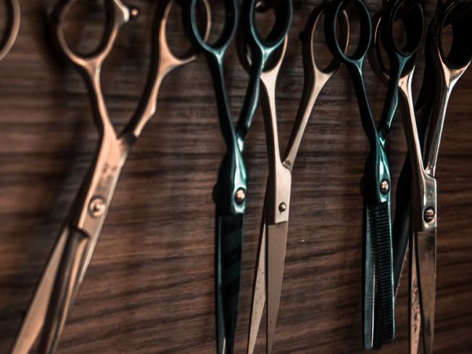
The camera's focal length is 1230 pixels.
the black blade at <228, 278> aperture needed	0.010m
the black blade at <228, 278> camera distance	0.520m
